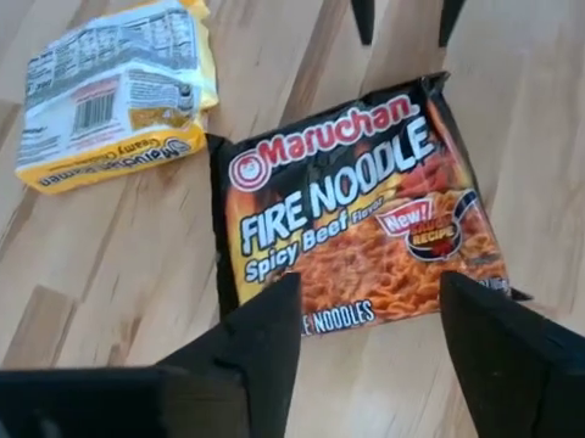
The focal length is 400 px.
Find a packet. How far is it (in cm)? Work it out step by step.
Pixel: (123, 77)
Endpoints: (25, 119), (213, 67)
Size in pixels = √((213 − 25)² + (119 − 67)²) = 195 px
Physical size ≈ 12.5 cm
Distance = focal length × physical size ÷ size in pixels = 400 × 12.5 ÷ 195 = 25.6 cm
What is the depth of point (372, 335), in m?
0.20
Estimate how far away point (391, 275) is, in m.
0.17
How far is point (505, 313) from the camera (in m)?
0.08
